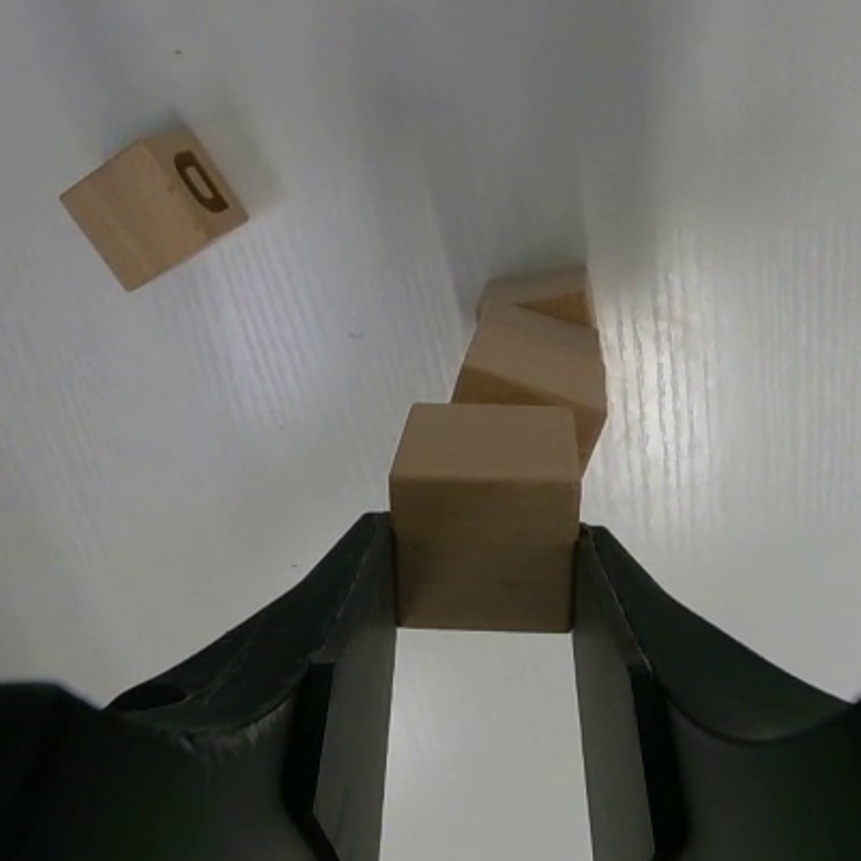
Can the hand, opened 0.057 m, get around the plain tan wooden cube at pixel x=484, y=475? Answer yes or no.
yes
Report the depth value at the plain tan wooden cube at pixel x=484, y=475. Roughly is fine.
13 cm
